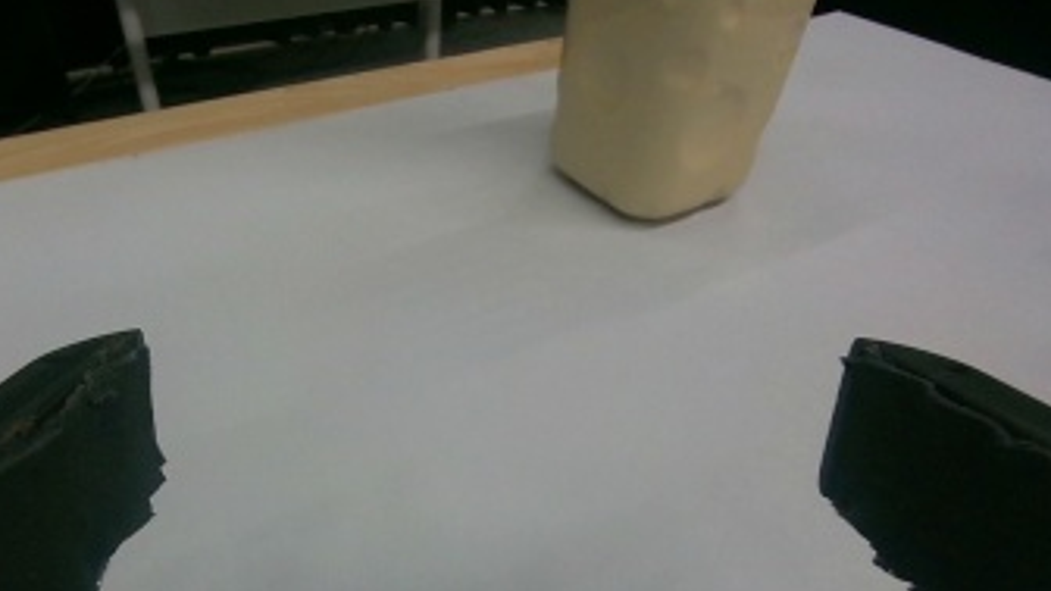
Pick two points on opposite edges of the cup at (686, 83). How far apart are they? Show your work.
Physical span ≈ 9.8 cm
Endpoints: (561, 67), (778, 95)
Apparent span = √((778 − 561)² + (95 − 67)²) = 219 px
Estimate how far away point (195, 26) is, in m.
1.566
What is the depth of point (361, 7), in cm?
172.2
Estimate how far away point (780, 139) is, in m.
0.405
